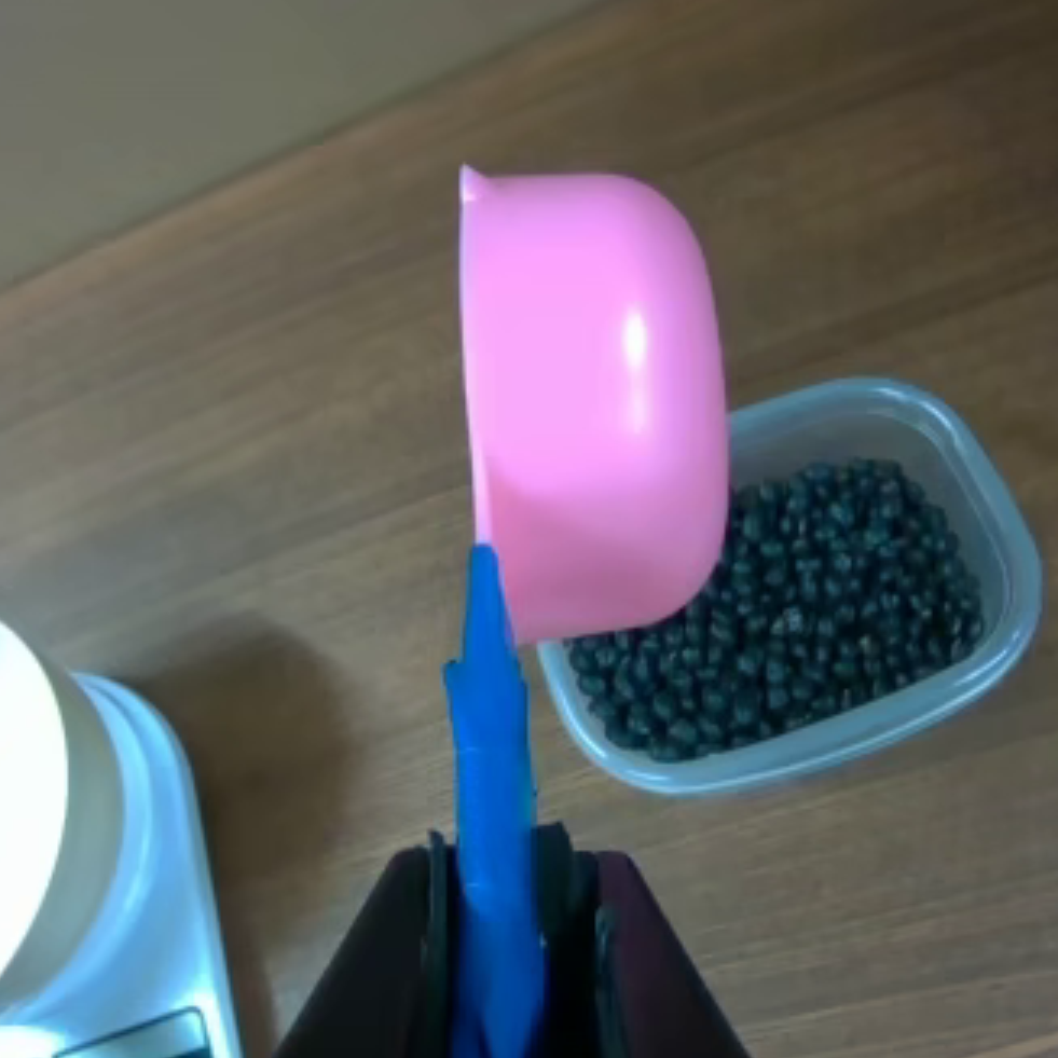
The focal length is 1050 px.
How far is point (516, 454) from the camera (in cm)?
12.8
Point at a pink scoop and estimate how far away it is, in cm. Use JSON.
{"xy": [584, 279], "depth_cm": 13.1}
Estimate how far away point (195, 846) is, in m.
0.43
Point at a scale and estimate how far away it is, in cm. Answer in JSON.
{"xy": [124, 1033], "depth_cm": 40.4}
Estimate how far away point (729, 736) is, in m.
0.34
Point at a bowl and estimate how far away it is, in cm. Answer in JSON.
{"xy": [859, 418], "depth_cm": 37.0}
